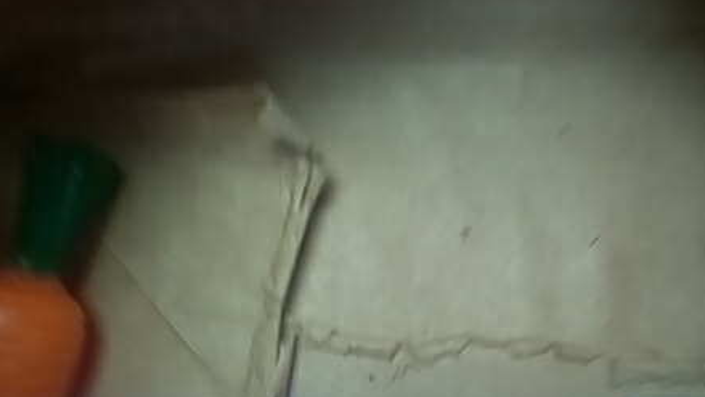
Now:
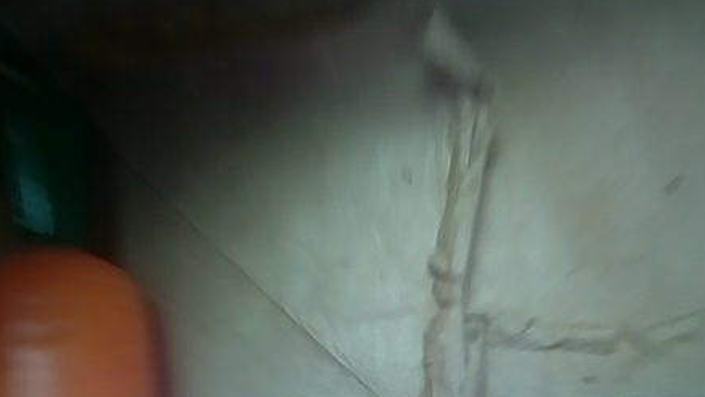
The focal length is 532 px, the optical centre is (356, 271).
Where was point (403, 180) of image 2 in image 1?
[256, 212]
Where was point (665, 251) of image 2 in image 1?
[446, 285]
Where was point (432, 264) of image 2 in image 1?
[264, 284]
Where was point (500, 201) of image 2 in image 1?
[328, 235]
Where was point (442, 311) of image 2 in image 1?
[266, 319]
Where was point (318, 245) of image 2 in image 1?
[187, 258]
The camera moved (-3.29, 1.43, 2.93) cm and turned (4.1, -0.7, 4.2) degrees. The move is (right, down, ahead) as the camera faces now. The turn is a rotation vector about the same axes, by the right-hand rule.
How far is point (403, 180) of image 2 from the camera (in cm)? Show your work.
Match in image 1: (256, 212)
Lens distortion: small
Without the rotation = (256, 212) rotated by (-4.1, 0.7, -4.2) degrees = (261, 258)
Parallax in x = 261 - 403 = -142 px
Pixels from centre = 261 - 356 = -95 px
Depth = (focal length × move right - pixels from centre × move ahead) / parallax = (532 × (-3.29) - (-95) × 2.93) / (-142) = (-1750.28 - (-278.35)) / (-142) = -1471.93 / (-142) = 10.4 cm
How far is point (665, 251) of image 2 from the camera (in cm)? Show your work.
Match in image 1: (446, 285)
Lens distortion: too large to triangulate
Estimated depth ≈ 9.4 cm
